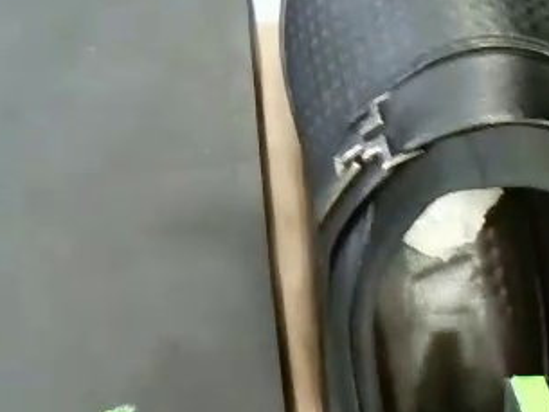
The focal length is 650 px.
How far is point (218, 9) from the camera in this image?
0.223 metres

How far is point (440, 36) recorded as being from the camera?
15.8 centimetres

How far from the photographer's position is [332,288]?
16.5cm

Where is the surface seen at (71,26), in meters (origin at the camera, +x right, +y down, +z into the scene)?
(-0.075, -0.066, 0.225)

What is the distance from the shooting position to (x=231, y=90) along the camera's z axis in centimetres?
22.6

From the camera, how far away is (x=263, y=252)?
0.757 feet

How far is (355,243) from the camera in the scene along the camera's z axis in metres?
0.158

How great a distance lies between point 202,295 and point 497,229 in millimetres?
106

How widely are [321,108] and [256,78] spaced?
51 mm

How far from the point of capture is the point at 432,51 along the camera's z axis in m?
0.156

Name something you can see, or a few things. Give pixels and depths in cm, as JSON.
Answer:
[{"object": "buckled shoe", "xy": [431, 144], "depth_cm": 14.4}, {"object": "stand", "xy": [27, 198], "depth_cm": 23.2}]

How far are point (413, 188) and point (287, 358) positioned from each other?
119 mm

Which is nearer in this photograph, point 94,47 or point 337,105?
point 337,105

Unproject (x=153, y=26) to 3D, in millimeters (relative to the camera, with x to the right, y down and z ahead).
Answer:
(-43, -64, 224)

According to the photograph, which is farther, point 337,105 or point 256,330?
point 256,330

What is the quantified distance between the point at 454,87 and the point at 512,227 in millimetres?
67

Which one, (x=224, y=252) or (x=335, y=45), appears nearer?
(x=335, y=45)

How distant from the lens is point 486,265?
19.3 cm
